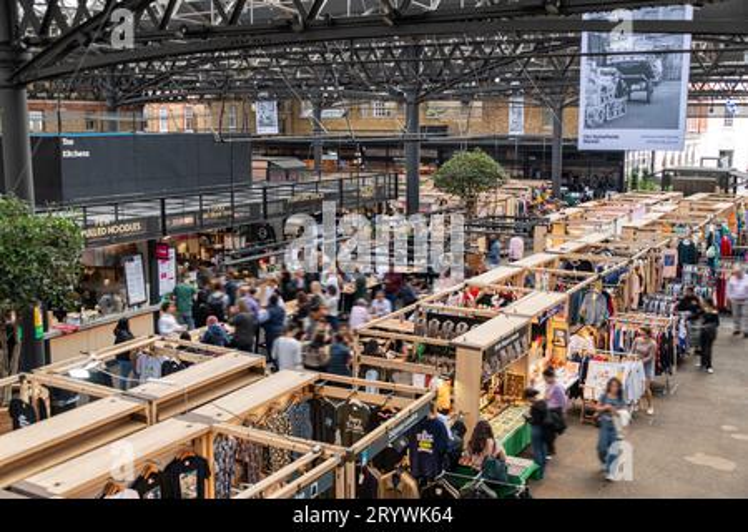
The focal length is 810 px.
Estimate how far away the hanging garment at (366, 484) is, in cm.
623.0
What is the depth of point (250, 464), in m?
6.73
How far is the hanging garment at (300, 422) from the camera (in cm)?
732.8
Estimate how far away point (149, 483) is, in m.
5.86
